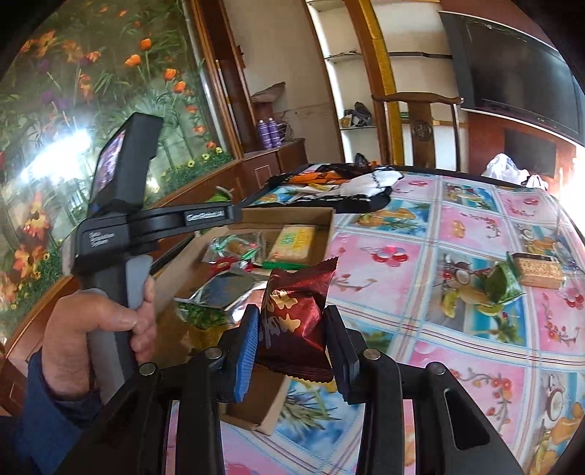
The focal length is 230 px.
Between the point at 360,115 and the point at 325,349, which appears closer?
the point at 325,349

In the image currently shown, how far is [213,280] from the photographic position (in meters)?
0.225

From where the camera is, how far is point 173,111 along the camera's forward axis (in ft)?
3.198

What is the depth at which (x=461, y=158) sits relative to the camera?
1.070m

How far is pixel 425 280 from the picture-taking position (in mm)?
216

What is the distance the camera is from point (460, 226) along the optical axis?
27.5cm

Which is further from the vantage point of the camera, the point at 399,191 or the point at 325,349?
the point at 399,191

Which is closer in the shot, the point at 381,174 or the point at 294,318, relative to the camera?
the point at 294,318

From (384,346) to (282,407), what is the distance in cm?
10.0

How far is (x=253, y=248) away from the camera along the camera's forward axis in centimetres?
28.3

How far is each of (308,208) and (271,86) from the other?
172.5cm

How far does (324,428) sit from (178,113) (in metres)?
1.448

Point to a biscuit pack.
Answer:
[538,270]

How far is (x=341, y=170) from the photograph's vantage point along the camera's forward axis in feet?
1.657

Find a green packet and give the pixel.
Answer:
[499,283]

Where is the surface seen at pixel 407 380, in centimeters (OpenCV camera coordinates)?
(4.4, 4.7, 6.4)

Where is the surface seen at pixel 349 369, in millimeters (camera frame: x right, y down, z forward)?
(21, 41, 69)

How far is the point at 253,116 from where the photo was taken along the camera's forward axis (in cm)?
136.8

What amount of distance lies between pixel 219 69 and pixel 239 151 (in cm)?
64.9

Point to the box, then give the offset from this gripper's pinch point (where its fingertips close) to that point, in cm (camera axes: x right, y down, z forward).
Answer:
(271, 413), offset (-1.3, 7.0, -0.9)

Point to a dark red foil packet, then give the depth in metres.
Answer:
(296,311), 0.107 metres
